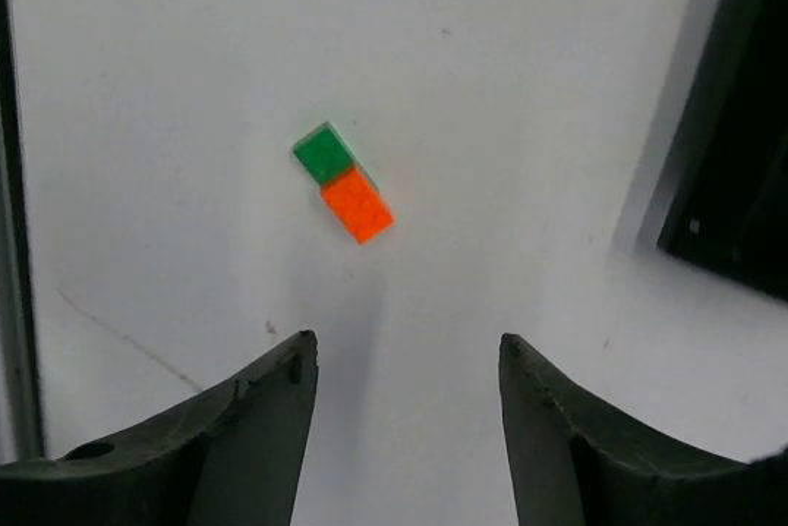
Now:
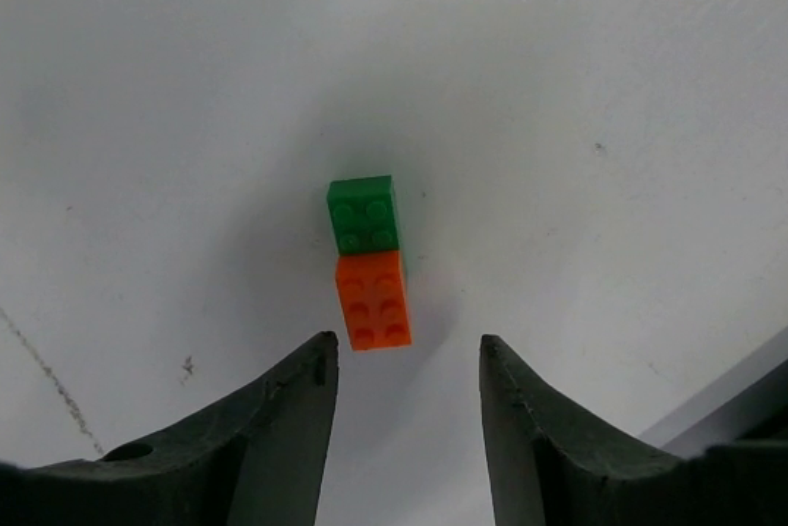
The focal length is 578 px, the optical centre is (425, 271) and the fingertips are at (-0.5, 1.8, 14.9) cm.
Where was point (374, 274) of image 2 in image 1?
[347, 187]
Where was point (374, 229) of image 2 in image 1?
[332, 156]
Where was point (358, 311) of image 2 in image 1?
[348, 214]
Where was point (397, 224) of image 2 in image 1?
[346, 148]
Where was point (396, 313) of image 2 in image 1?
[372, 203]
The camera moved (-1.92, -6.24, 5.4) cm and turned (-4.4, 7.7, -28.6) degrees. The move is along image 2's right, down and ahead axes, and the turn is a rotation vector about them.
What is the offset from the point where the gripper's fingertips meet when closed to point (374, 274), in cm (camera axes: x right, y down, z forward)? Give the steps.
Same point in image 1: (347, 187)
Lens distortion: small
Without the rotation = (347, 187) rotated by (4.4, -7.7, 28.6) degrees = (331, 93)
Shift in y = 93 - 274 = -181 px
Pixels from centre = 93 - 271 = -178 px
Depth = (focal length · move down - pixels from centre · move ahead) / shift = (578 · (-6.24) - (-178) · 5.4) / (-181) = (-3606.72 - (-961.2)) / (-181) = -2645.52 / (-181) = 14.6 cm
Right of the camera = (x - centre x) · depth / focal length = (374 - 425) · 14.6 / 578 = -1.3 cm
Down from the camera = (y - centre y) · depth / focal length = (274 - 271) · 14.6 / 578 = 0.1 cm
From the fingertips = (right, down, depth) - fingertips = (-1.3, 0.1, 14.6) - (-0.5, 1.8, 14.9) = (-0.8, -1.7, -0.3) cm
If I closed now, would that point be between the fingertips? maybe
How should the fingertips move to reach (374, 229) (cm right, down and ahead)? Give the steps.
Same point in image 1: (332, 156)
Lens distortion: small
Without the rotation = (332, 156) rotated by (4.4, -7.7, 28.6) degrees = (332, 56)
Shift in y = 56 - 229 = -173 px
Pixels from centre = 56 - 271 = -215 px
Depth = (focal length · move down - pixels from centre · move ahead) / shift = (578 · (-6.24) - (-215) · 5.4) / (-173) = (-3606.72 - (-1161)) / (-173) = -2445.72 / (-173) = 14.1 cm
Right of the camera = (x - centre x) · depth / focal length = (374 - 425) · 14.1 / 578 = -1.2 cm
Down from the camera = (y - centre y) · depth / focal length = (229 - 271) · 14.1 / 578 = -1.0 cm
From the fingertips = (right, down, depth) - fingertips = (-1.2, -1.0, 14.1) - (-0.5, 1.8, 14.9) = (-0.7, -2.8, -0.8) cm
If I closed now, would that point be between the fingertips? no
